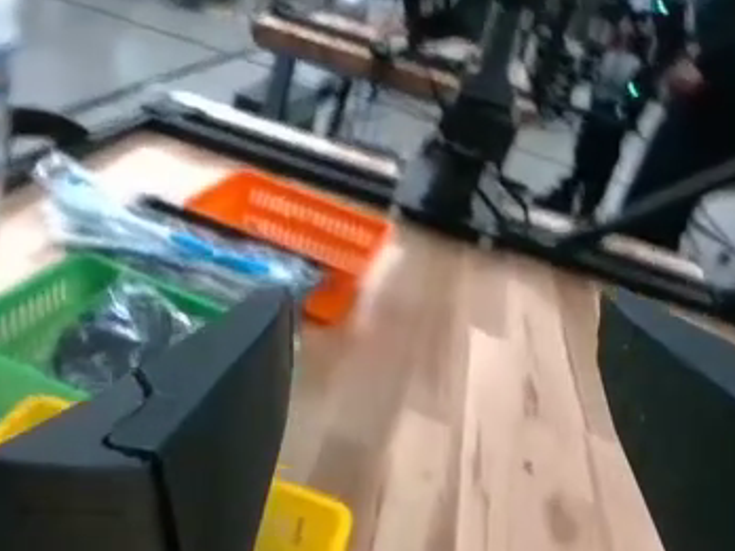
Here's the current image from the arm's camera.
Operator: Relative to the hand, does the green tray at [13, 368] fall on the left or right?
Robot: Left, no doubt.
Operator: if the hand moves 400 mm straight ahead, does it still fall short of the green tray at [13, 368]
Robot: no
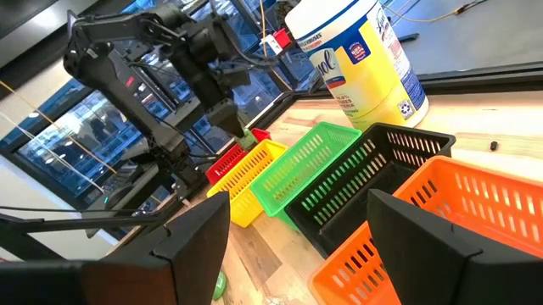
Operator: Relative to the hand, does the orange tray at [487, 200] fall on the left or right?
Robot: Right, no doubt.
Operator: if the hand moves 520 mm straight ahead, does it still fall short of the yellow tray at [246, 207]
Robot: no
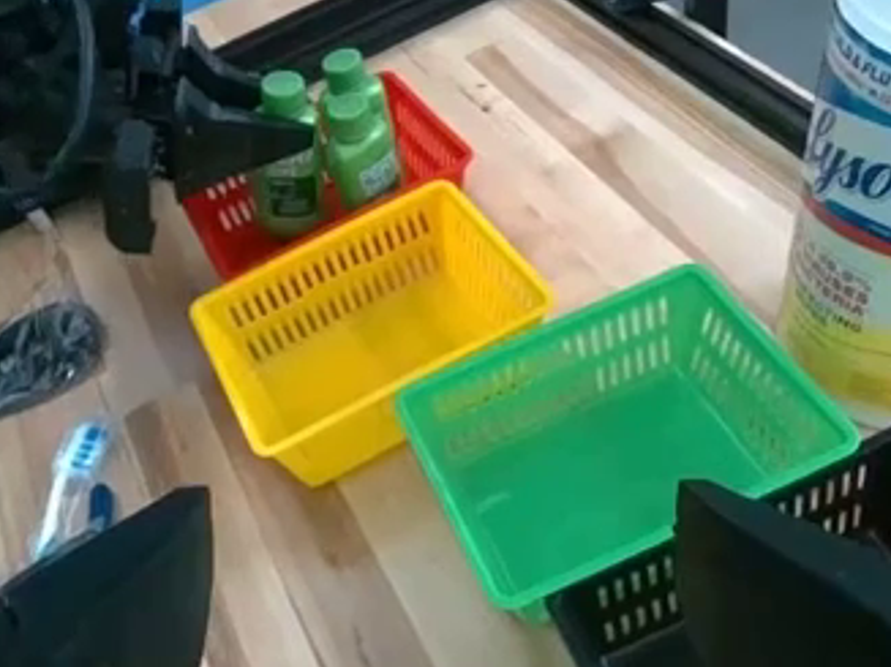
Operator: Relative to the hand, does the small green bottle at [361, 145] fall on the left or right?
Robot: Left, no doubt.
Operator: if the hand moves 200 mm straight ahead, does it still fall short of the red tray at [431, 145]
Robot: yes
